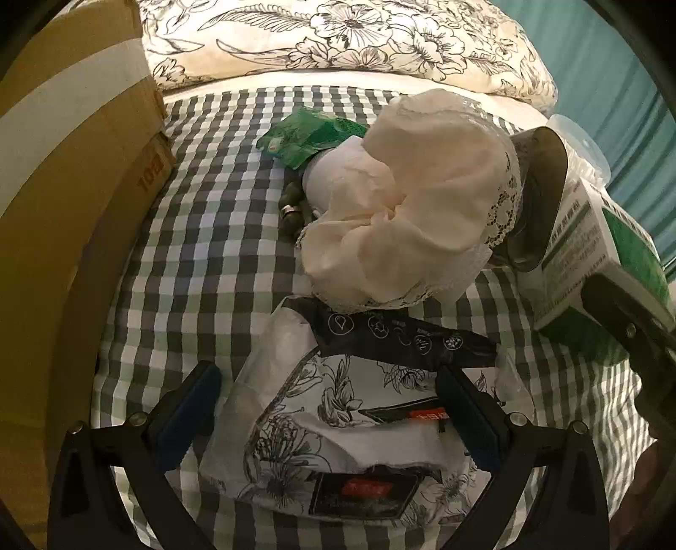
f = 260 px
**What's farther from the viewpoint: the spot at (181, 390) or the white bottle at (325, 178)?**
the white bottle at (325, 178)

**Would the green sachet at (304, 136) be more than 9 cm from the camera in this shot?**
yes

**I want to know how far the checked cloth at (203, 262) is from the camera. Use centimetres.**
12.8 cm

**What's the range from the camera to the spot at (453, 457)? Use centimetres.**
8.2 cm

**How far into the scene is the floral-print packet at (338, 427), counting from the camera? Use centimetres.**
8.6 cm

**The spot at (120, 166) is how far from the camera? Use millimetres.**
91 mm

